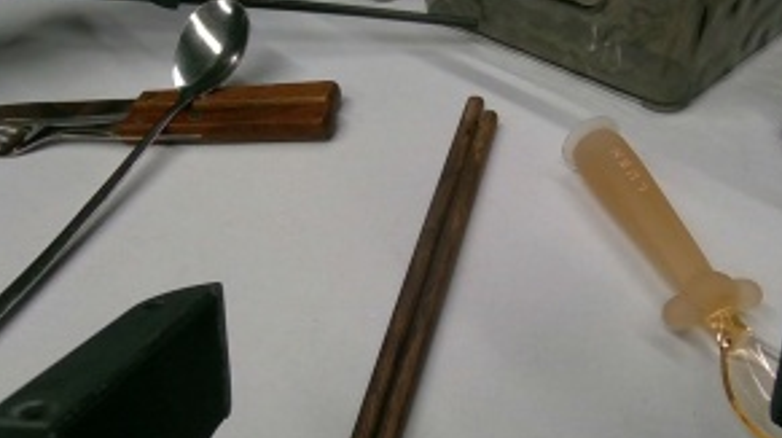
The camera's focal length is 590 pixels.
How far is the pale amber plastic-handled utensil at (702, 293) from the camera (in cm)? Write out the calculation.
Physical size: about 2.0 cm
Edge pixels: (665, 322), (727, 274)
Size in the image = sqrt((727 - 665)^2 + (322 - 274)^2) = 78 px
Distance = focal length * physical size / size in the image = 590 * 2.0 / 78 = 15.1 cm
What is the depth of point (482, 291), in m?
0.175
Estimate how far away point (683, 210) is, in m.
0.187
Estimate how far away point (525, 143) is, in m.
0.220
